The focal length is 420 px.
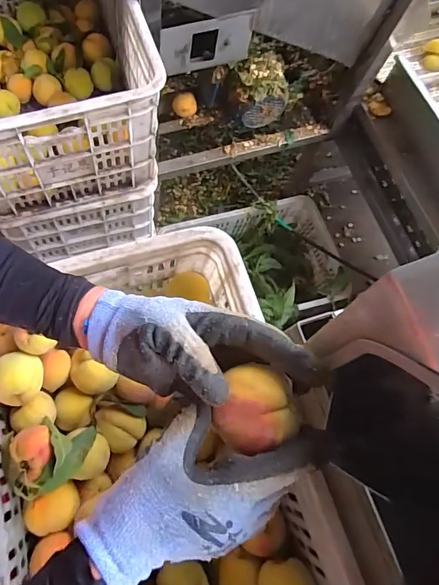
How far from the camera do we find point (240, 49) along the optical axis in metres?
0.860

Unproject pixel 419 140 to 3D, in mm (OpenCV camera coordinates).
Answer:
(538, -430, 1237)

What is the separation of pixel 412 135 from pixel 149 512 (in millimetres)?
1253

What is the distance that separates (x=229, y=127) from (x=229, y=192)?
32.9 cm

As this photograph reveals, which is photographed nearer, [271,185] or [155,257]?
[155,257]

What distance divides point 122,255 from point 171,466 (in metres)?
0.276

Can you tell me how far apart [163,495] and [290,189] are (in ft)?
5.088

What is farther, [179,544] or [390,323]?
[179,544]

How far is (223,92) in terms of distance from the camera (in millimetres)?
1123

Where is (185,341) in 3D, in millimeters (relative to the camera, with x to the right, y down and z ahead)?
(-27, 33, 305)

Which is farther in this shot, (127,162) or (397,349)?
(127,162)

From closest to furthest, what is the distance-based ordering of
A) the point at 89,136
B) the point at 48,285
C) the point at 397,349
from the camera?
1. the point at 397,349
2. the point at 48,285
3. the point at 89,136

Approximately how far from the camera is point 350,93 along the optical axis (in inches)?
45.48

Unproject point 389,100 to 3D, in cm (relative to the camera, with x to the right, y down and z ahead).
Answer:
(46.0, -54.2, 121.7)

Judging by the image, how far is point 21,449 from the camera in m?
0.478

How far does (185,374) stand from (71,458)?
0.275 m

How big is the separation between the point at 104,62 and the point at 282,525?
0.869m

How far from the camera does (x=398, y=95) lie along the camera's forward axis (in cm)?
120.5

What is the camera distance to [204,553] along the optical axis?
0.285 m

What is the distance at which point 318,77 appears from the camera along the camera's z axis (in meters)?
1.265

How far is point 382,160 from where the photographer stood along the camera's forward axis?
1325 mm

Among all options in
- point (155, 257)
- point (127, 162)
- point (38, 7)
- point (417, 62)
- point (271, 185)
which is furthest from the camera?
point (271, 185)

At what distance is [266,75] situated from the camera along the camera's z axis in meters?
1.069
